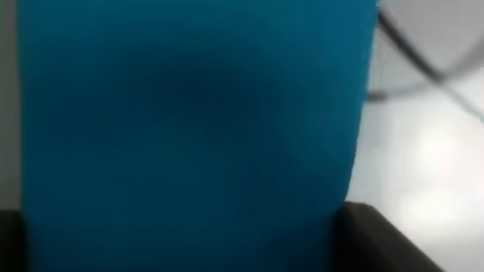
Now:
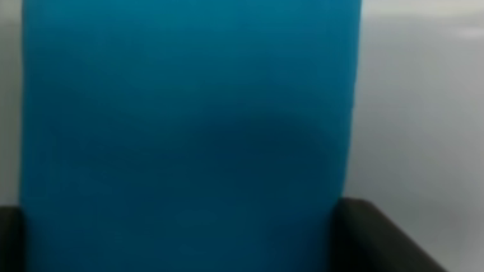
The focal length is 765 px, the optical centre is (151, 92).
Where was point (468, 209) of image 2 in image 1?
out of view
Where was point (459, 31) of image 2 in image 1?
out of view
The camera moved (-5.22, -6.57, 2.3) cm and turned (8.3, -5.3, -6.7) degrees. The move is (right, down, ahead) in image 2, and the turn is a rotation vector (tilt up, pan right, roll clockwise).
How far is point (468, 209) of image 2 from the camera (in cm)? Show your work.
In image 1: out of view, so can't triangulate
Depth by eye ≈ 12.3 cm
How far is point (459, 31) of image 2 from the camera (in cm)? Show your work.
In image 1: out of view, so can't triangulate
Depth by eye ≈ 12.2 cm
